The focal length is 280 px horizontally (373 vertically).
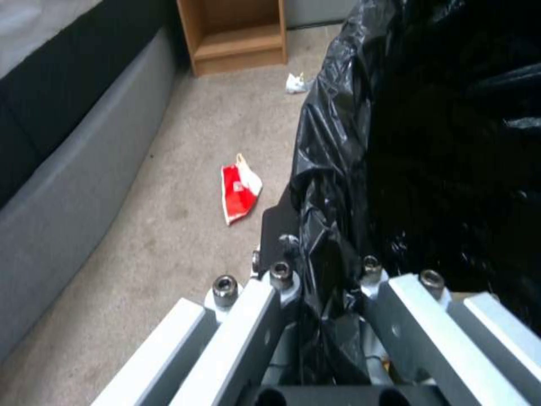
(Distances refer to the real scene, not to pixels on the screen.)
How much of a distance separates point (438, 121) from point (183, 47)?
123.3cm

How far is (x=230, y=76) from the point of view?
3.640 feet

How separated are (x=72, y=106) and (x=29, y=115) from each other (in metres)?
0.106

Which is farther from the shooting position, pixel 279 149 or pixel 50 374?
pixel 279 149

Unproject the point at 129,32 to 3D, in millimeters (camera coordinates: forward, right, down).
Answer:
(792, -402, -376)

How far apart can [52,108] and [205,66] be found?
26.48 inches

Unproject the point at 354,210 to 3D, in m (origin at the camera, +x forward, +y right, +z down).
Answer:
(0.119, 0.036, 0.001)

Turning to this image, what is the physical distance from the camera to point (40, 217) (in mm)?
517

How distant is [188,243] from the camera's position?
613mm

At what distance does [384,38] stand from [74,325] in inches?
24.82

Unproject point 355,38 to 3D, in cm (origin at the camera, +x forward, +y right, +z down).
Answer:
(12.7, 3.9, -5.8)

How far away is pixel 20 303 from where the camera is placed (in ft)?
1.679

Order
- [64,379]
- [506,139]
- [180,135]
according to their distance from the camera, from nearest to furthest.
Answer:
1. [506,139]
2. [64,379]
3. [180,135]

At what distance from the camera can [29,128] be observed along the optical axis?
511 mm

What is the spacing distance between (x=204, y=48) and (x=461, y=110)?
45.06 inches

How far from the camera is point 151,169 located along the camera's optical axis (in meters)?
0.805

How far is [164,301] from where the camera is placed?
533 mm

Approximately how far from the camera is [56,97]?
0.563m

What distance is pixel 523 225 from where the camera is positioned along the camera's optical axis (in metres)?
0.190

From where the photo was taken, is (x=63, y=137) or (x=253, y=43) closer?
(x=63, y=137)

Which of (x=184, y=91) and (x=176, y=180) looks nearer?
(x=176, y=180)

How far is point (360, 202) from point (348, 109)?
0.031 meters

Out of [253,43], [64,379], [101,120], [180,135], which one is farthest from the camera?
[253,43]
